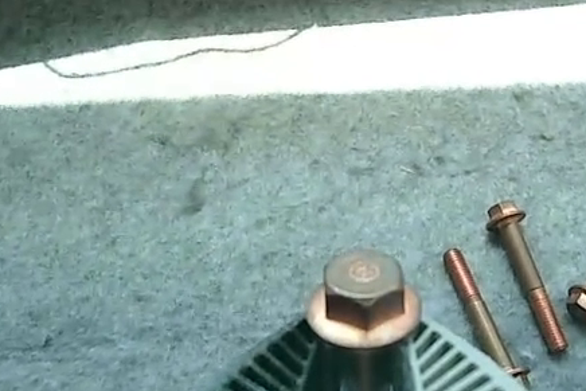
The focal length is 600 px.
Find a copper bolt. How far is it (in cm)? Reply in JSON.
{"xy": [504, 216], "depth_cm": 29.6}
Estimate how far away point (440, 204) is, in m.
0.32
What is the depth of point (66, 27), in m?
0.38
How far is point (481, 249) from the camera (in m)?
0.31
